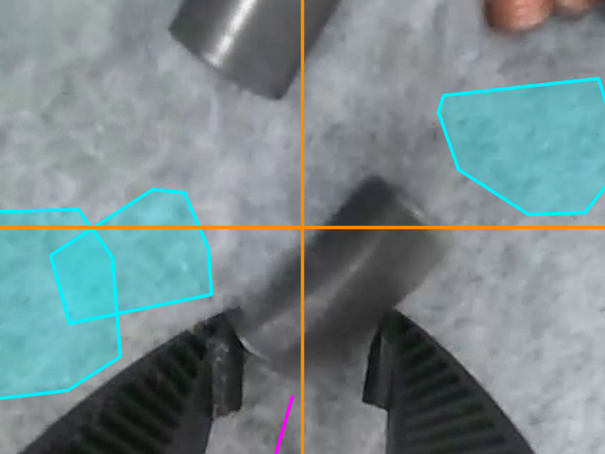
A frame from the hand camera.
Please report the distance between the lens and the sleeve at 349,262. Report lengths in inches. 4.1 inches.
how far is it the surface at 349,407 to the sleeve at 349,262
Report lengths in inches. 1.8 inches.
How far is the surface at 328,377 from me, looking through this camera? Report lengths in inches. 5.2 inches.
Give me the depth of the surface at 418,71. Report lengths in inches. 4.3 inches.
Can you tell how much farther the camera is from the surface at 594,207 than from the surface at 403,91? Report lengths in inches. 1.0 inches.
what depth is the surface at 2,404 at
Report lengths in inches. 4.4 inches.
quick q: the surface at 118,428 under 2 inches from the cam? No.
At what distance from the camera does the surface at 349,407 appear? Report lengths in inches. 5.4 inches.
